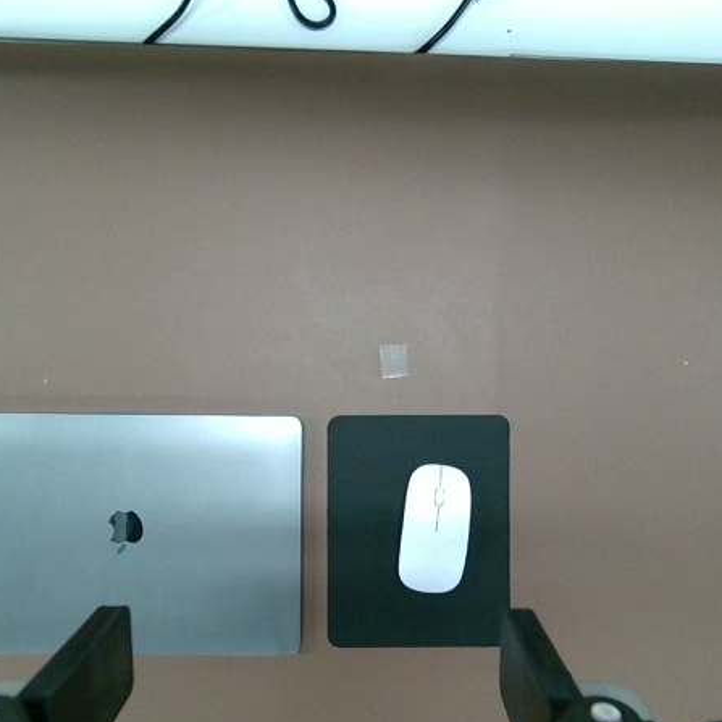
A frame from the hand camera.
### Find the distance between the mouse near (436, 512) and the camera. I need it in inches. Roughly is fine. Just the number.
22

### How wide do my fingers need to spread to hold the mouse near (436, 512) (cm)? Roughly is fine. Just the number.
6

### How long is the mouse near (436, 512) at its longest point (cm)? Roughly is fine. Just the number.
11

